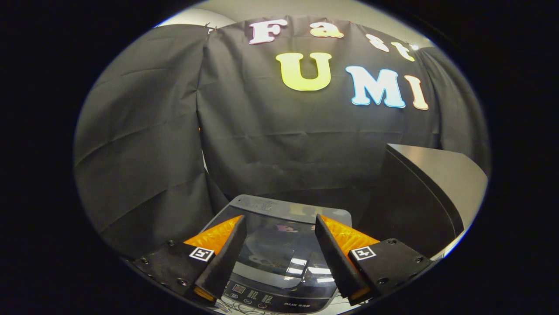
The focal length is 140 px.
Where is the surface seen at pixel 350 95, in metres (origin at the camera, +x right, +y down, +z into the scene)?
(0.384, -0.450, 0.670)

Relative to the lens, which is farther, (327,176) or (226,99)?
(327,176)

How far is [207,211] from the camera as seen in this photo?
748 millimetres

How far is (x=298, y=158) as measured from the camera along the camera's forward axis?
2.833ft

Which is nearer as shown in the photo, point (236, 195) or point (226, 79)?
point (226, 79)

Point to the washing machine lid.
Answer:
(284, 249)

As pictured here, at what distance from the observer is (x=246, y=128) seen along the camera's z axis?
783mm

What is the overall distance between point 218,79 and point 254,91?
0.246 meters

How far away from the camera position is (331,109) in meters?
0.728

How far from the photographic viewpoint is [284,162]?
87.9 cm

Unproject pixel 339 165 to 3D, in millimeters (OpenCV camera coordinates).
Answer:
(347, 15, 835)

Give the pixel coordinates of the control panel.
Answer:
[257,297]

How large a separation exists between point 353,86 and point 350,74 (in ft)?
0.316

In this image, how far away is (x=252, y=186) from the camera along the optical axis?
88.7 centimetres

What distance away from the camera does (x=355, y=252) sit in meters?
0.066

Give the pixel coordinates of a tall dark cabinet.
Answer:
(428,192)

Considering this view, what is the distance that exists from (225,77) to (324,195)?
106.9 cm

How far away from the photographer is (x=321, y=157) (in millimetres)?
839

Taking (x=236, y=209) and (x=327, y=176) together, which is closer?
(x=236, y=209)

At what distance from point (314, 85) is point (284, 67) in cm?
22.5
